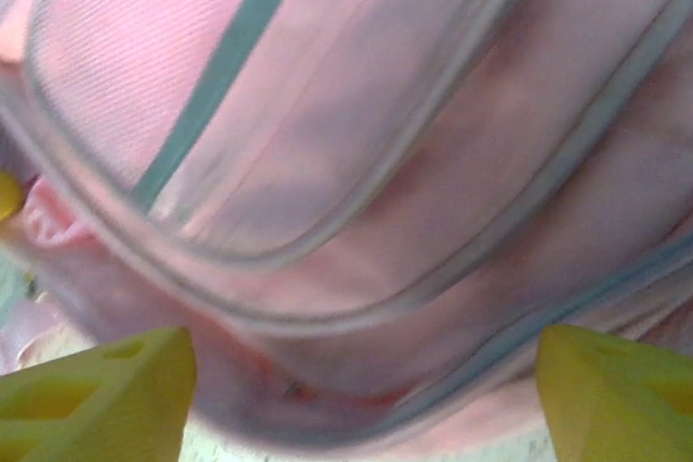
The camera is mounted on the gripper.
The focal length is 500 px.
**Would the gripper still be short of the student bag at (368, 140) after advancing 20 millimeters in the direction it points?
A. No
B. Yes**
B. Yes

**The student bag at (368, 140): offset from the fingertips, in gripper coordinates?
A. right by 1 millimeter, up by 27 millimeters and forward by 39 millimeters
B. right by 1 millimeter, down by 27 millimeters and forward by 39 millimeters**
A. right by 1 millimeter, up by 27 millimeters and forward by 39 millimeters

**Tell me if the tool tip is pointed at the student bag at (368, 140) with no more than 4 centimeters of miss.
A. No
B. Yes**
B. Yes

